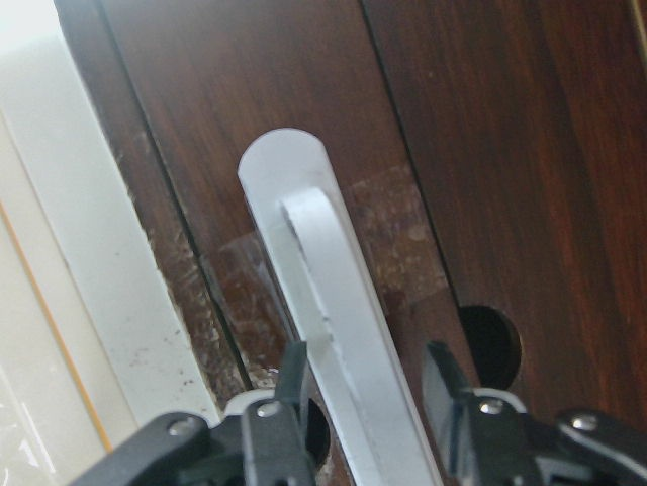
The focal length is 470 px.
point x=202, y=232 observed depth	16 cm.
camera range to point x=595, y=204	18 cm.
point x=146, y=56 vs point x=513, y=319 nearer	Point x=146, y=56.
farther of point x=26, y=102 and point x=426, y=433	Point x=426, y=433.
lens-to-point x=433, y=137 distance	16 cm.
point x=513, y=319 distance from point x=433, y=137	7 cm.
